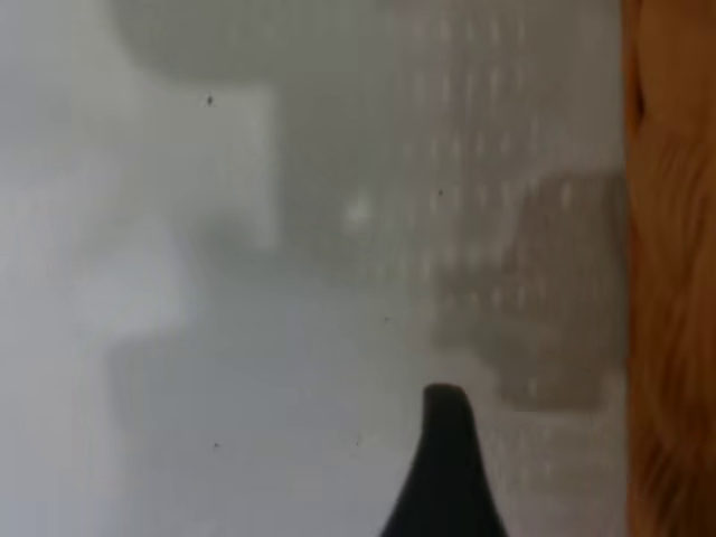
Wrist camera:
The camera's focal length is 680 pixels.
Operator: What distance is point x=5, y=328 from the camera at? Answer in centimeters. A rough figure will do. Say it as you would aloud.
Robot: seventeen centimetres
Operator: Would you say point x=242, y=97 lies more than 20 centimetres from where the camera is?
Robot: no
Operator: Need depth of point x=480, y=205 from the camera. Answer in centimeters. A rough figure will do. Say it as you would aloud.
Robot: seventeen centimetres
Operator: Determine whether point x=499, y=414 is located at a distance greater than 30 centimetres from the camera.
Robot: no
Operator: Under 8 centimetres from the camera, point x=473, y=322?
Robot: no
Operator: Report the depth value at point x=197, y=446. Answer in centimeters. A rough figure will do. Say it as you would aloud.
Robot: eighteen centimetres
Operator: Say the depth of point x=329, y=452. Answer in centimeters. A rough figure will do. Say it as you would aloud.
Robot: eighteen centimetres
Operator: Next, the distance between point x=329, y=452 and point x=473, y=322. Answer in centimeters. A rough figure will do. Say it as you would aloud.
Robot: five centimetres
